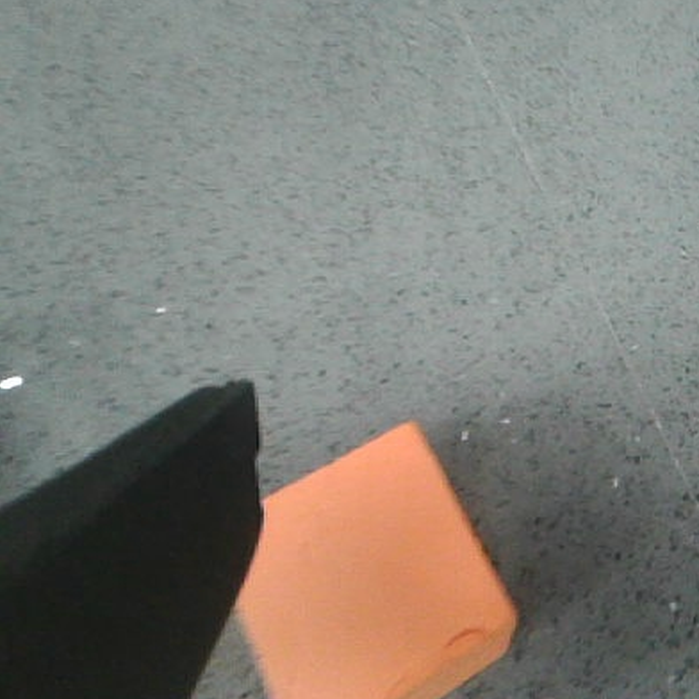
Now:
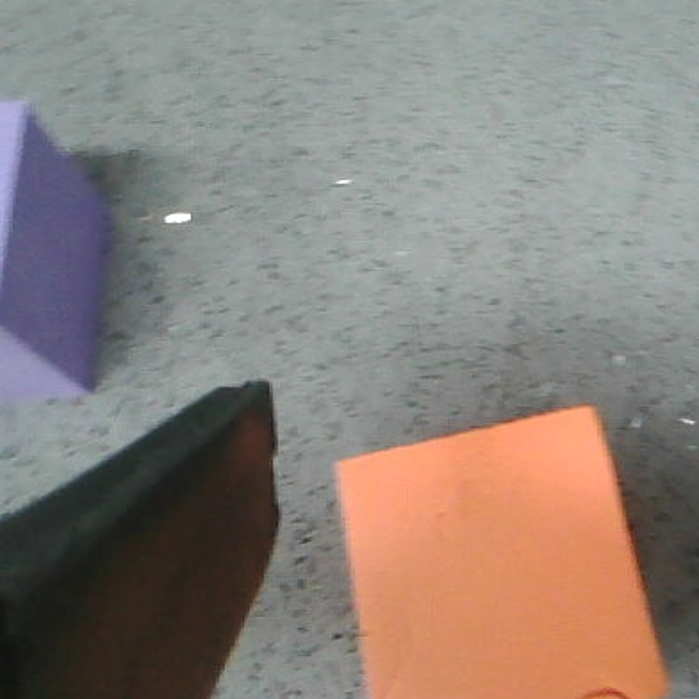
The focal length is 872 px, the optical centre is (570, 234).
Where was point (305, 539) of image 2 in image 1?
hidden
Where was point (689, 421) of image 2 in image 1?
[507, 421]
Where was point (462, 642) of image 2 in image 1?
[340, 624]
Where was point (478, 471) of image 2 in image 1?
[325, 494]
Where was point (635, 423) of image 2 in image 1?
[464, 436]
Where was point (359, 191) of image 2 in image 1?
[180, 311]
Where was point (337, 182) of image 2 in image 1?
[159, 308]
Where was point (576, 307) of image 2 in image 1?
[394, 356]
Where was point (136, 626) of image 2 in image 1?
on the gripper
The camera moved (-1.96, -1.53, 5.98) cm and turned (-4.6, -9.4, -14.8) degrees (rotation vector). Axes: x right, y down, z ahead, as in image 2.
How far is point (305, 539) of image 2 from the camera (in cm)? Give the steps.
Same point in image 1: hidden, so can't triangulate
Depth by eye ≈ 23.8 cm
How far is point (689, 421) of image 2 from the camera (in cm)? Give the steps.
Same point in image 1: (507, 421)
Lens distortion: small
With the camera's turn undone = (507, 421) rotated by (4.6, 9.4, 14.8) degrees = (613, 346)
Parallax in x = 613 - 689 = -76 px
Pixels from centre = 613 - 570 = 43 px
Depth = (focal length × move right - pixels from centre × move ahead) / parallax = (872 × (-1.96) - 43 × 5.98) / (-76) = (-1709.12 - 257.14) / (-76) = -1966.26 / (-76) = 25.9 cm
